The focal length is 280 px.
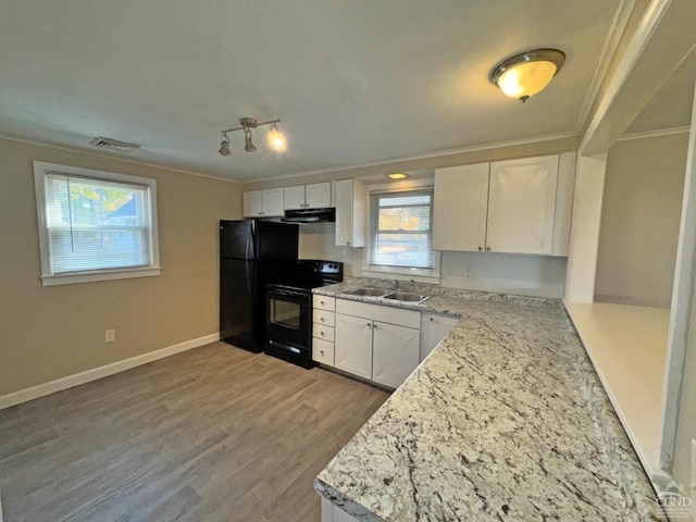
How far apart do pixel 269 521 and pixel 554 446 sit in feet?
4.90

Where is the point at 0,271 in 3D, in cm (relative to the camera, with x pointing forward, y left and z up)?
(242, 296, -9)

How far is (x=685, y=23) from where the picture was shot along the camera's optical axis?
2.69 ft

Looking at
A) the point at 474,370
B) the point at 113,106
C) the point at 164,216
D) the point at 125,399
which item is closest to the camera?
the point at 474,370

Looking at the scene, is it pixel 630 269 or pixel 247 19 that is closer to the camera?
pixel 247 19

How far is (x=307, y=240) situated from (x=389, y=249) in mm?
1255

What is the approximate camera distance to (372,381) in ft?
9.41

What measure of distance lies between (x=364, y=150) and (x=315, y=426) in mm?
2442

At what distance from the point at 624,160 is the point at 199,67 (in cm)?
293

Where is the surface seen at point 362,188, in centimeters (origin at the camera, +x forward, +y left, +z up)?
(339, -18, 86)

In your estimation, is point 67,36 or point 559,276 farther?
point 559,276

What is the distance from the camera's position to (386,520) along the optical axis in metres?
0.60

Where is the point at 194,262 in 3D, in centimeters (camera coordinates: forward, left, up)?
(378, 205, -2)

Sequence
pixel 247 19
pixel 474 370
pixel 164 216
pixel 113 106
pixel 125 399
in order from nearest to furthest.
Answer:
pixel 247 19 → pixel 474 370 → pixel 113 106 → pixel 125 399 → pixel 164 216

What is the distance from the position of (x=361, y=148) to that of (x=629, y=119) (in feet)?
5.88

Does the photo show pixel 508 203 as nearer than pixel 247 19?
No

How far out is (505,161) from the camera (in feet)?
7.79

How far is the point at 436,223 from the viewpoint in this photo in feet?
8.93

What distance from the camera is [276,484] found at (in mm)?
1738

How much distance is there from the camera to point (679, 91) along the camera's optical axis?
153 cm

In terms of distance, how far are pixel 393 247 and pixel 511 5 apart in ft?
8.15

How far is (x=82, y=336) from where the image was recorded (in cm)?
287

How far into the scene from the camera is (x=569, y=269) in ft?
7.29
